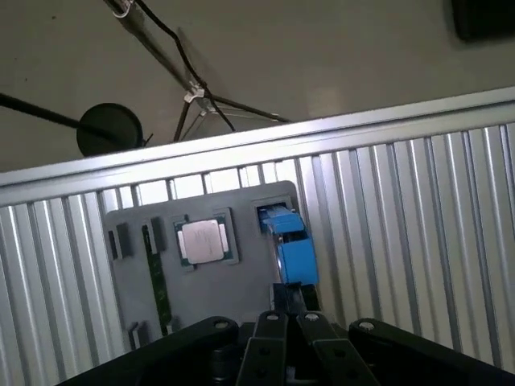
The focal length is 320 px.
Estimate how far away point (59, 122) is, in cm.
88.9
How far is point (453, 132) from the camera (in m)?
0.34
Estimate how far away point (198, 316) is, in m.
0.34
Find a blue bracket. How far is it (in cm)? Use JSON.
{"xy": [282, 223], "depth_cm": 19.3}
